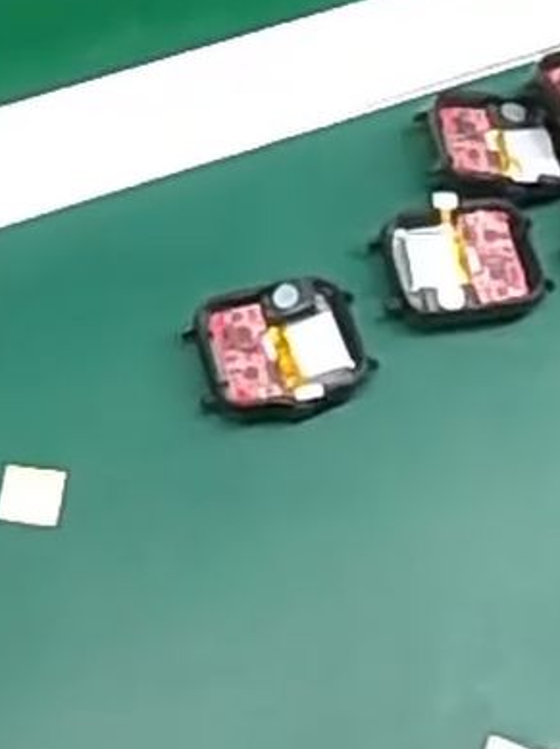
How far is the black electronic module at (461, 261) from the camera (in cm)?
41.1
